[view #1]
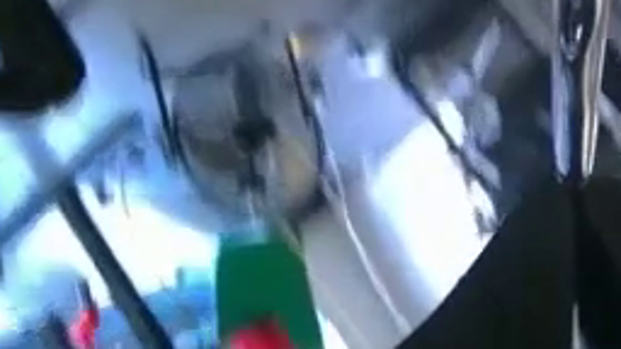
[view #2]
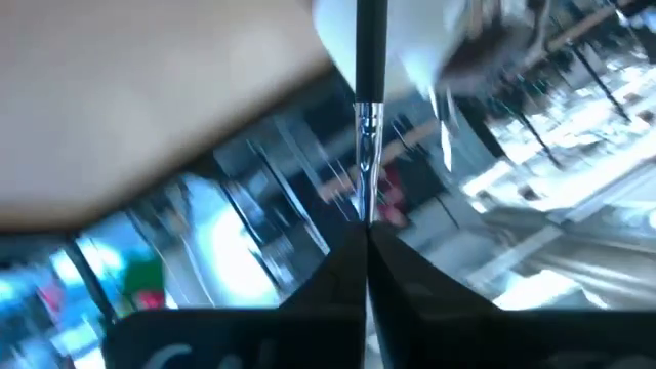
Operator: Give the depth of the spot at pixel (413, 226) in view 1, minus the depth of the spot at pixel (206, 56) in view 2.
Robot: 397 cm
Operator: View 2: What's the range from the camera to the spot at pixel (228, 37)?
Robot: ~26 cm
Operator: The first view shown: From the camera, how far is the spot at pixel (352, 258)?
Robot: ~454 cm
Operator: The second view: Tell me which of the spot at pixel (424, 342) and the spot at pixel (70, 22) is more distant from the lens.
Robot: the spot at pixel (70, 22)
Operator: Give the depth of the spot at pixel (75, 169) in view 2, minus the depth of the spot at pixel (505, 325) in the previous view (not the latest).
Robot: 23 cm
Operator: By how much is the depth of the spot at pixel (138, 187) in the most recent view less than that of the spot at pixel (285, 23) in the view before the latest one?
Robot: 230 cm
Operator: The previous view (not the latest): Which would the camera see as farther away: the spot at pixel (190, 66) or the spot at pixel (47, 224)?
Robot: the spot at pixel (47, 224)
